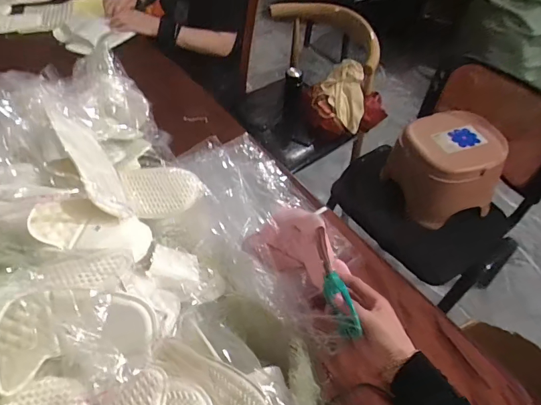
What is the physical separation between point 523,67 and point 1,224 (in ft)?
7.03

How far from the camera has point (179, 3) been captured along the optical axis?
136.1 centimetres

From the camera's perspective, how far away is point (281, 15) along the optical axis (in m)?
1.43

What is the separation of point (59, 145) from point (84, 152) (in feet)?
0.12

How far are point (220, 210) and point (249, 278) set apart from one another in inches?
6.45

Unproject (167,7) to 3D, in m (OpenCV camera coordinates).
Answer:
(-0.361, -0.681, 1.421)

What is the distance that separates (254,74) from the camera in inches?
103.60

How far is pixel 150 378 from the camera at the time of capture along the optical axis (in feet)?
1.33

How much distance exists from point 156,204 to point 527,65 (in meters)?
1.87

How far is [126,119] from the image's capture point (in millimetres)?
820

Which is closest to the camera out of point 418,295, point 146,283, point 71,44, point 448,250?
point 146,283

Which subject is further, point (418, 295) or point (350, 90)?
point (350, 90)

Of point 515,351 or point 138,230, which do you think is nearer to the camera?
point 138,230

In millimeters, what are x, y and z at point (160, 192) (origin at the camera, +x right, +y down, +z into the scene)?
(-205, -18, 757)

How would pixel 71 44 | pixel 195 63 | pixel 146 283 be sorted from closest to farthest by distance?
pixel 146 283 → pixel 71 44 → pixel 195 63

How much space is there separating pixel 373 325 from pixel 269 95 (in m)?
1.15

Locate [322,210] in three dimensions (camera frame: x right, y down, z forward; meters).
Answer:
(0.103, 0.017, 0.811)

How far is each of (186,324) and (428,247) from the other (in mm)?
1015

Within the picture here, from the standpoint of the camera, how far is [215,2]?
1.35 m

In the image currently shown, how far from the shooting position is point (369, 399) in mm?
570

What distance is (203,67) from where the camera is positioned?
1.51m

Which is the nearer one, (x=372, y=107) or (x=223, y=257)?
(x=223, y=257)

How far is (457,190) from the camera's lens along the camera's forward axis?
1.23 m
